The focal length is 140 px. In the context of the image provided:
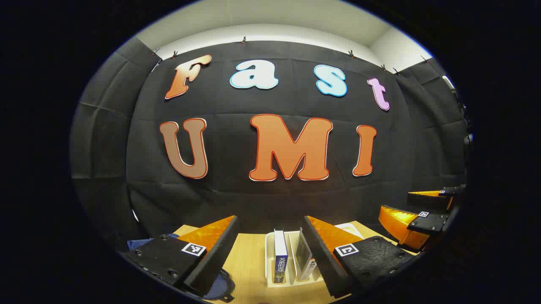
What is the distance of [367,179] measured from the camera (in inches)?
24.24

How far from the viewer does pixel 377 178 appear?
2.006 ft

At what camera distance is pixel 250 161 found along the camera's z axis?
0.574m

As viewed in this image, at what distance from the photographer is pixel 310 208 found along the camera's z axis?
63.1 cm

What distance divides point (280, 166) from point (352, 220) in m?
0.613

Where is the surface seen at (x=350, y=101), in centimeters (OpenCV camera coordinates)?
(43.4, -33.0, 58.1)

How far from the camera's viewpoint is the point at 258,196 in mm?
608

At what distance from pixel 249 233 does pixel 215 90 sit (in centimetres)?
89.2

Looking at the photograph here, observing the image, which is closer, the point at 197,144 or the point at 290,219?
the point at 197,144

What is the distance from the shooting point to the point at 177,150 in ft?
1.818

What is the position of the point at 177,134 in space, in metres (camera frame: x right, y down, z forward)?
(-0.451, -0.117, 0.544)

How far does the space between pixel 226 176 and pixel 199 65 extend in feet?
2.462

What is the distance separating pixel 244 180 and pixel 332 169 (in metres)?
0.420

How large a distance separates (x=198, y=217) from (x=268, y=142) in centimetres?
63.3

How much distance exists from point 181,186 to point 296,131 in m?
0.665

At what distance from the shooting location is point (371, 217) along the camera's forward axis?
63.2 centimetres

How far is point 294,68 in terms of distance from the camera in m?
0.567

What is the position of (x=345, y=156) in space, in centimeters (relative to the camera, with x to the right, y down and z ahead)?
(37.6, 1.0, 59.5)

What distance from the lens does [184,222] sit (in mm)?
634
